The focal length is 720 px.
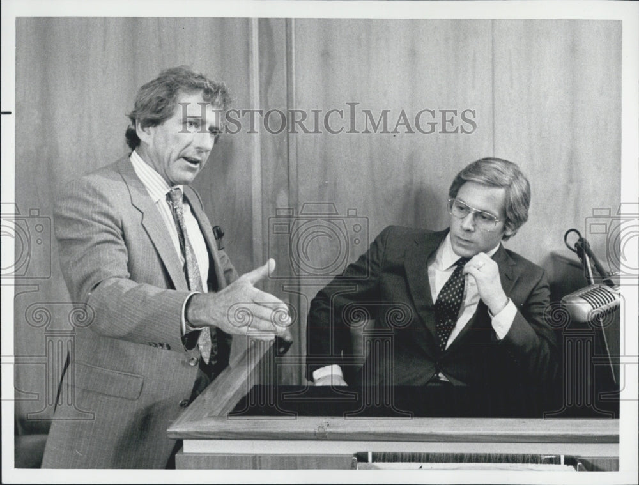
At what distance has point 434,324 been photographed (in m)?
2.22

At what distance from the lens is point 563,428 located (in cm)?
206

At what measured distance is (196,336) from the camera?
2.15 meters

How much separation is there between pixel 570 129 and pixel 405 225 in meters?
0.59

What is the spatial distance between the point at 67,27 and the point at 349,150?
3.12ft

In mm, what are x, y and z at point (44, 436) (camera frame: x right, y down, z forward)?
(-863, 610, 2271)

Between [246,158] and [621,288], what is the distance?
4.04 ft

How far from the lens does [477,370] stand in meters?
2.20

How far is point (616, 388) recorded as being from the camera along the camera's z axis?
2.24 metres

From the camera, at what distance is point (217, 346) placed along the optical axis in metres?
2.21

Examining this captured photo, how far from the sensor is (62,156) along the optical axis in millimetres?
2240

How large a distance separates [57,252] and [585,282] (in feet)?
5.36

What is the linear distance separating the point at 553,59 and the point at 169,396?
5.10ft

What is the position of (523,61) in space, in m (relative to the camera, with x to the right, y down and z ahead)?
(0.63, -0.55, 2.22)

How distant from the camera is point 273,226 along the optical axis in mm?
2240

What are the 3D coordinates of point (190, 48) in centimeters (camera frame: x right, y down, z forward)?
(-40, -60, 222)

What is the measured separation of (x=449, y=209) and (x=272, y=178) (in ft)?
1.82

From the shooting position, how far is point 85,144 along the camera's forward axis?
7.35ft
